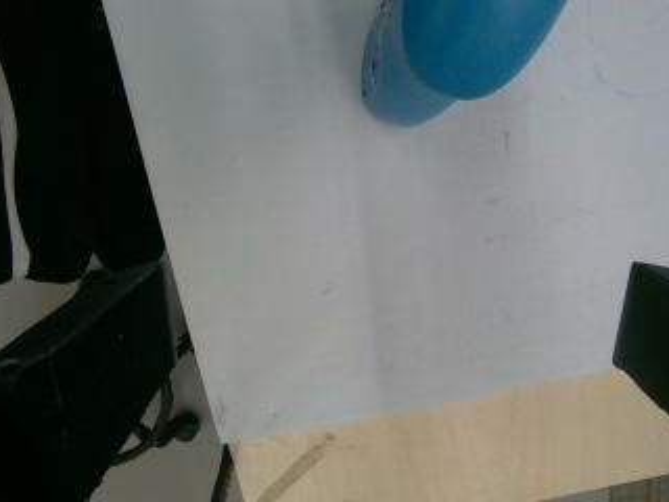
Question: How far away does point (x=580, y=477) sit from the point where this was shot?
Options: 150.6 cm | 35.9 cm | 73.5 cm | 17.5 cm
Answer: 35.9 cm

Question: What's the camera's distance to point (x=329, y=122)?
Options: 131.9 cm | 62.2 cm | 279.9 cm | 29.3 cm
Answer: 29.3 cm

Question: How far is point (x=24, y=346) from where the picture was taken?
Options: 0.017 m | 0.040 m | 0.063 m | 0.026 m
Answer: 0.063 m

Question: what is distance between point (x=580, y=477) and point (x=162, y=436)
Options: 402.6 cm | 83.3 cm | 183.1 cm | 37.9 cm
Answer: 83.3 cm

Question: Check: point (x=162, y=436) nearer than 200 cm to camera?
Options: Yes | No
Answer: Yes

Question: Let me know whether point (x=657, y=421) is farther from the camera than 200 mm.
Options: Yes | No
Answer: Yes

